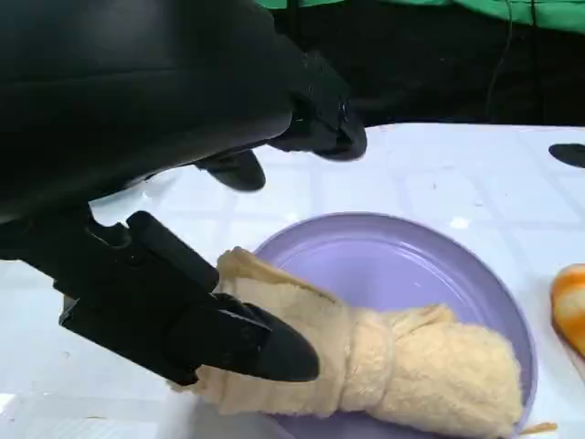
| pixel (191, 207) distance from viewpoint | 36.9 cm |
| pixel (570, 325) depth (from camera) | 23.4 cm |
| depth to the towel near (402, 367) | 17.3 cm |
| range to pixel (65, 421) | 21.4 cm |
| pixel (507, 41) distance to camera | 59.4 cm |
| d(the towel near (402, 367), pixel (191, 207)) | 26.6 cm |
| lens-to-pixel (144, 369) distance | 23.8 cm |
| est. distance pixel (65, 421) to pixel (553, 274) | 36.4 cm |
